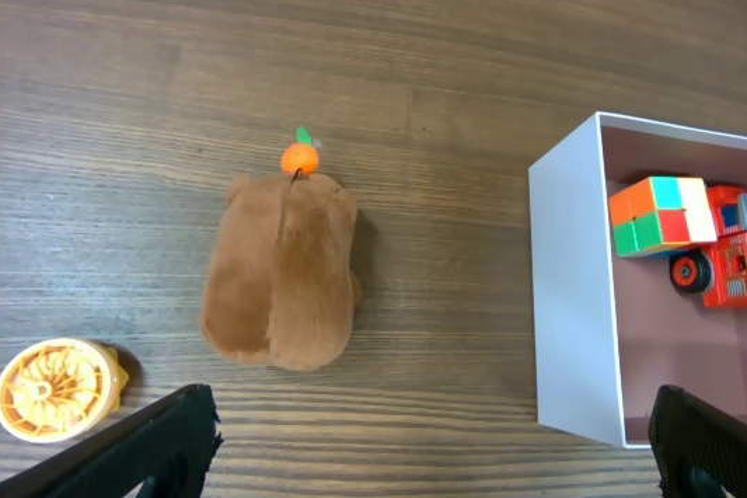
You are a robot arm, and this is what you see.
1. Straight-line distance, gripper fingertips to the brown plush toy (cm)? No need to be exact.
Approximately 13 centimeters.
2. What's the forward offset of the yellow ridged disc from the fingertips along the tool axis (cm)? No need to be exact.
Approximately 10 centimeters.
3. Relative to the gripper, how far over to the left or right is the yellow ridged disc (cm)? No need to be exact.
19 centimeters to the left.
